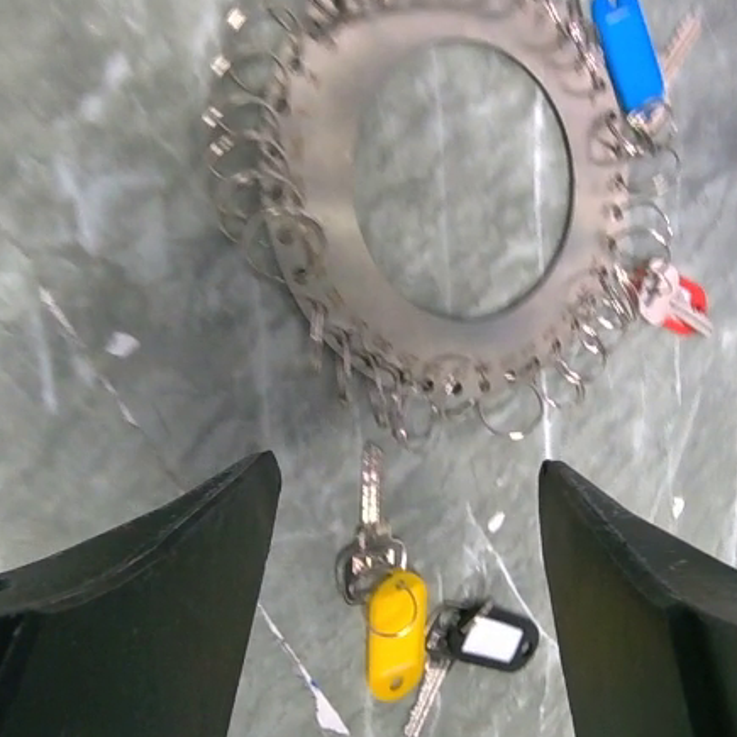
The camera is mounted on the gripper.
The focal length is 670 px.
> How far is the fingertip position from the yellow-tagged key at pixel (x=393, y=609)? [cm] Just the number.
9
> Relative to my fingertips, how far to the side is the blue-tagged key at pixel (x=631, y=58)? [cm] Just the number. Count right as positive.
7
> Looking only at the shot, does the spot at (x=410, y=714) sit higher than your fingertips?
No.
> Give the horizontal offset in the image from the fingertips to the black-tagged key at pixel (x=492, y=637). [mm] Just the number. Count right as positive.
29
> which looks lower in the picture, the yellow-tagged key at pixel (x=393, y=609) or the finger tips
The yellow-tagged key at pixel (x=393, y=609).
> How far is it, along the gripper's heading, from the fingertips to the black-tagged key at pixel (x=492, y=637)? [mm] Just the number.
7
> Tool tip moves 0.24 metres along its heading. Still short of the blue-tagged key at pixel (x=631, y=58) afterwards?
No.
